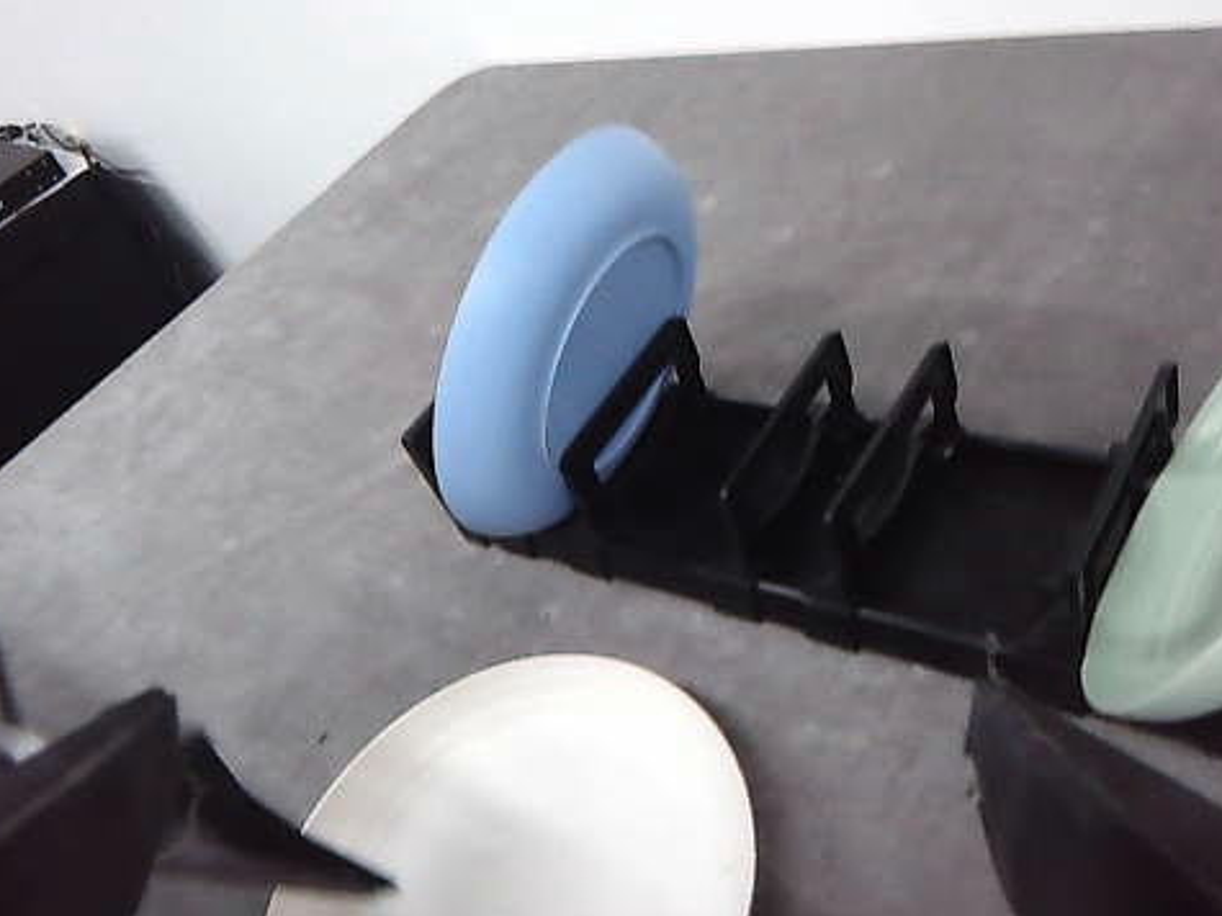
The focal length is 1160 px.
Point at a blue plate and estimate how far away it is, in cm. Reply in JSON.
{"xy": [585, 268], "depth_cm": 47.6}
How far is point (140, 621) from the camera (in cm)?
68.6
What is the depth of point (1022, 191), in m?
0.652
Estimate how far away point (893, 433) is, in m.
0.466
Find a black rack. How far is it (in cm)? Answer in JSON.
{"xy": [909, 536], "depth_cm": 50.1}
